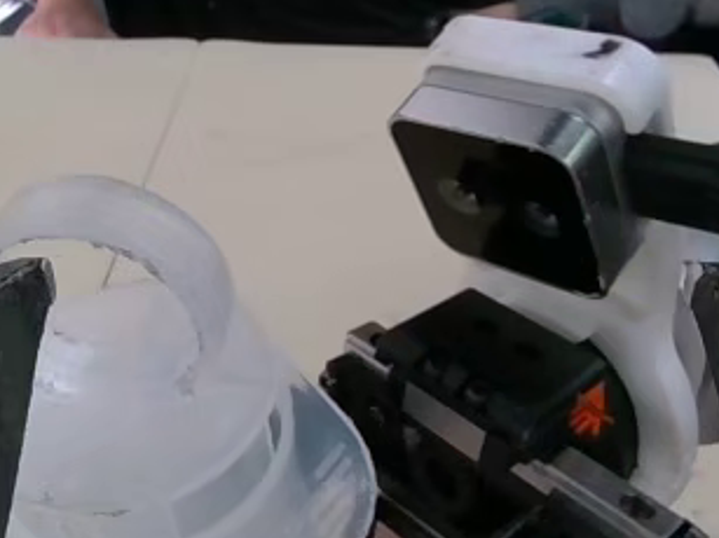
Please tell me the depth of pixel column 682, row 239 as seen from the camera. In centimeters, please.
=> 18.2 centimetres
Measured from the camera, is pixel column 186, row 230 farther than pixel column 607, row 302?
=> nope
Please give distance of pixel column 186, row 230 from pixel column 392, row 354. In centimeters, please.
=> 6.8 centimetres
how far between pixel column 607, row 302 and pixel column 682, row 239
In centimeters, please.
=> 1.9 centimetres
